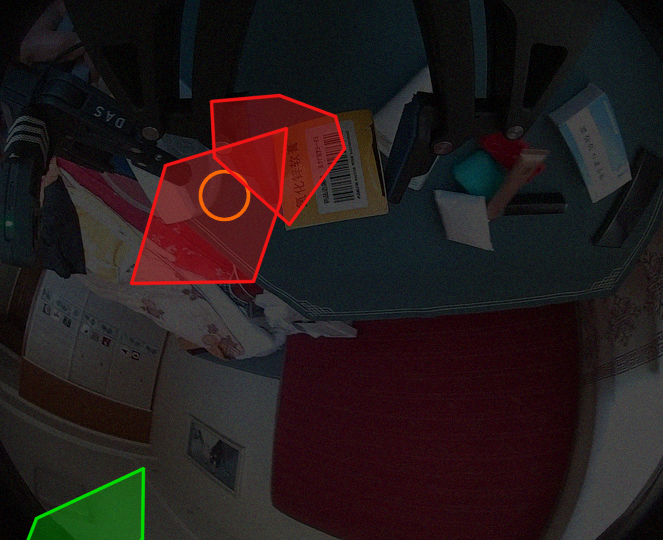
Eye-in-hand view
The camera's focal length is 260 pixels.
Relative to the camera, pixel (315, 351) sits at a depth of 148.3 centimeters.
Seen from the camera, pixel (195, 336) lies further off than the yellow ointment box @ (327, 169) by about 134.3 centimeters.
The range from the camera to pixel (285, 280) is 48.2 centimeters.
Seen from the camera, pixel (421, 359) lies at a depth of 110.2 centimeters.
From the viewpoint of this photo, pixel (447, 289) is 40.5 centimeters away.
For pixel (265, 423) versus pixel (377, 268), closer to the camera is pixel (377, 268).
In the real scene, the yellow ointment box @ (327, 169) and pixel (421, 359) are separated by 118.5 centimeters, point to point.
